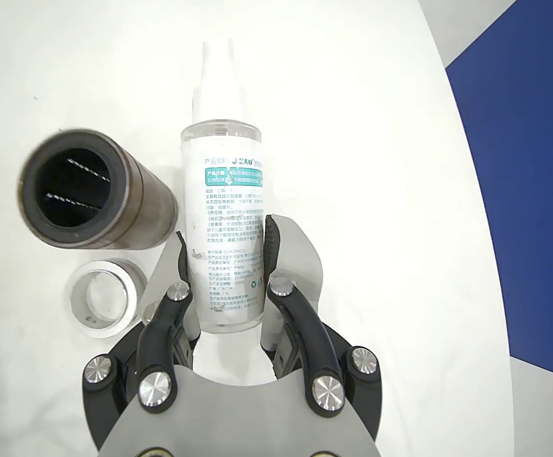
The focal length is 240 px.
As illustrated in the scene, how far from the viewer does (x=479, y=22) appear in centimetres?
102.9

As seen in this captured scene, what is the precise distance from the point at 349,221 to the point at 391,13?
18.2cm

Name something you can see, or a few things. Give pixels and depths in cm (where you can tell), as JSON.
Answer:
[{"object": "clear white-labelled spray bottle", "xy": [223, 182]}, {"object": "dark cylinder", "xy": [96, 187], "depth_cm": 12.0}]

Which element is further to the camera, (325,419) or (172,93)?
(172,93)

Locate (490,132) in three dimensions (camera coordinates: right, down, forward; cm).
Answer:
(35.6, -15.9, 40.3)

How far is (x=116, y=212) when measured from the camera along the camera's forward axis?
9.1 cm

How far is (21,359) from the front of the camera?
138mm

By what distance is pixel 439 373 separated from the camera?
170mm

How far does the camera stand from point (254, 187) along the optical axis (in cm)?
10.0

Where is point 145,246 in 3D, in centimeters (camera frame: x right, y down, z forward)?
(-8.2, 1.1, 13.9)

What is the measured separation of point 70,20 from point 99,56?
1.93 inches

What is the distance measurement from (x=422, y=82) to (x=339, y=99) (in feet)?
0.23

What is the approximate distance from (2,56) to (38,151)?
0.18m

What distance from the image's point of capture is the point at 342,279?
6.63 inches

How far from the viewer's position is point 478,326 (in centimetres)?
17.6

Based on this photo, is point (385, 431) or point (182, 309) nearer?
point (182, 309)

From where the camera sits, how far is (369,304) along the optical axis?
16.9cm

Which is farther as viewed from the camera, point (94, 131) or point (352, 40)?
point (352, 40)
